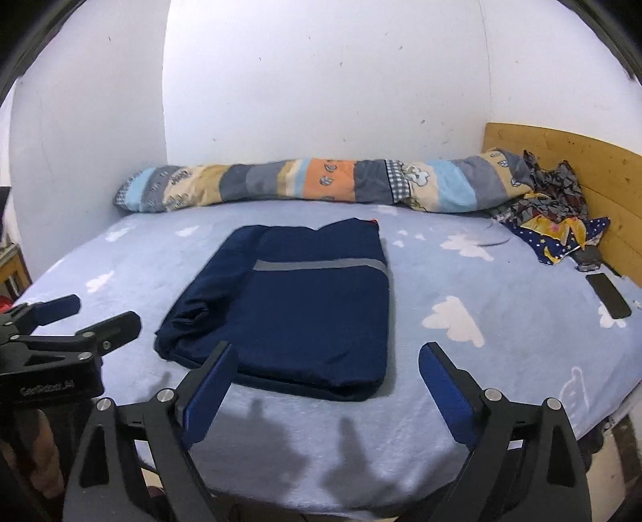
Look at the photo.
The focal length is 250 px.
The depth of pixel (123, 250) is 52.7 cm.
Seen from the camera, pixel (159, 280) lies at a depth of 38.5 cm.
Comparing pixel (503, 314) with pixel (162, 147), the nearer to the camera is pixel (503, 314).
Looking through the camera, pixel (416, 331) is about 28.2 cm away.
Looking at pixel (425, 211) and pixel (130, 319), the camera sits closer to pixel (130, 319).
As the crow flies, pixel (123, 250) to pixel (416, 331) is 74.7 cm.
